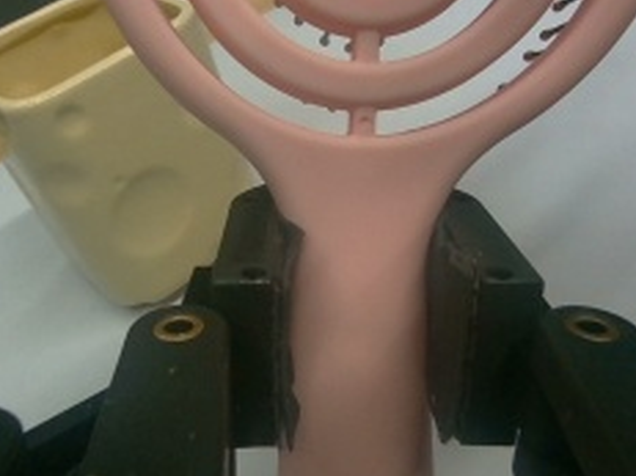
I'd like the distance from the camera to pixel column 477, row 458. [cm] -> 19.5 centimeters.
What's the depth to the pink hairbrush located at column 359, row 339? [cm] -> 9.2 centimeters.
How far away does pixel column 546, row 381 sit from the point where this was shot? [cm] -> 6.9 centimeters.
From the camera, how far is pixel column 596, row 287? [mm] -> 232 millimeters.
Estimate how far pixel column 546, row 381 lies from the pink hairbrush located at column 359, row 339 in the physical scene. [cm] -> 3.0 centimeters.
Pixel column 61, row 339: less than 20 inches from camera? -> Yes.
